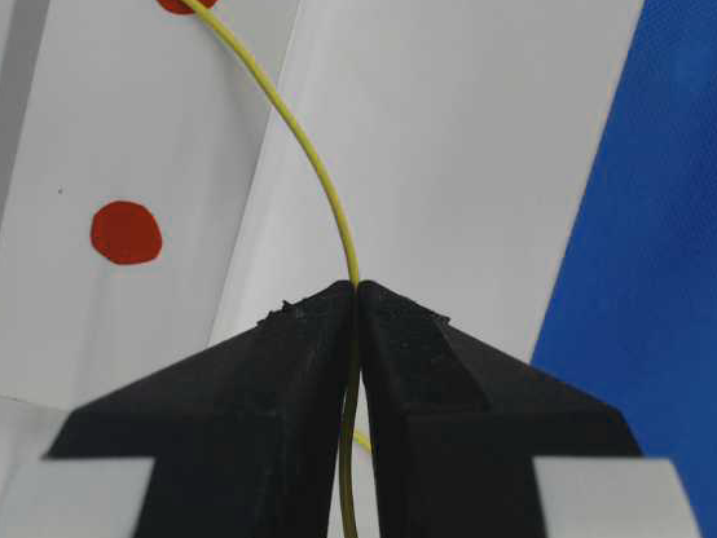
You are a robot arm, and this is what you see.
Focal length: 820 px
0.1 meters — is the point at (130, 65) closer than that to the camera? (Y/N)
N

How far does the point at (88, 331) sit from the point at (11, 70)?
~0.068 meters

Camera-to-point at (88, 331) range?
~0.199 meters

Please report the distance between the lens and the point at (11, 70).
~0.202 meters

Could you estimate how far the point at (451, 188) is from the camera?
~0.218 meters

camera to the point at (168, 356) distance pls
~0.203 meters

